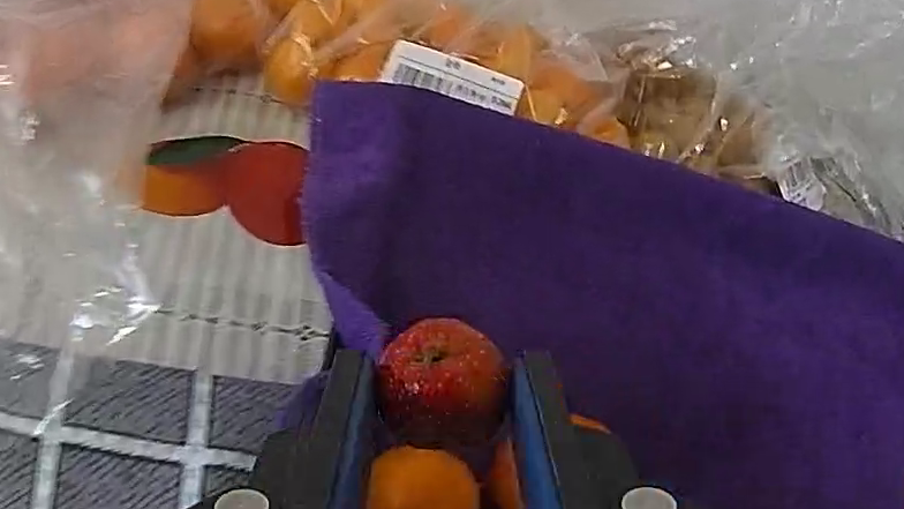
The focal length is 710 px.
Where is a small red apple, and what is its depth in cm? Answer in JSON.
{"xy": [442, 381], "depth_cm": 11.1}
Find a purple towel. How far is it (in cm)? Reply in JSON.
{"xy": [782, 366], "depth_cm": 26.0}
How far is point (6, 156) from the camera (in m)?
0.20
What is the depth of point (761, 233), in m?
0.28
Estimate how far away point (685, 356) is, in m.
0.25
